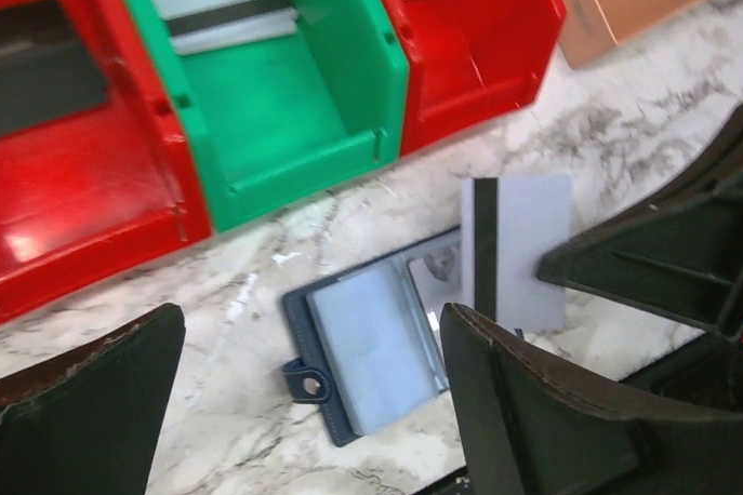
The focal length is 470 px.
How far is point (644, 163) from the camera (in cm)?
40.4
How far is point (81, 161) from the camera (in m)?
0.260
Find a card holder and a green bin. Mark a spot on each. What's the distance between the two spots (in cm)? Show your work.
Card holder: pixel (314, 387), depth ≈ 28.3 cm
Green bin: pixel (289, 103), depth ≈ 30.1 cm
Offset in the image plane ≈ 17.9 cm
Depth offset = 30.1 - 28.3 = 1.8 cm
Total distance = √(offset in the image plane² + depth offset²) = √(17.9² + 1.8²) = 18.0 cm
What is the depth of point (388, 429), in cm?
30.8
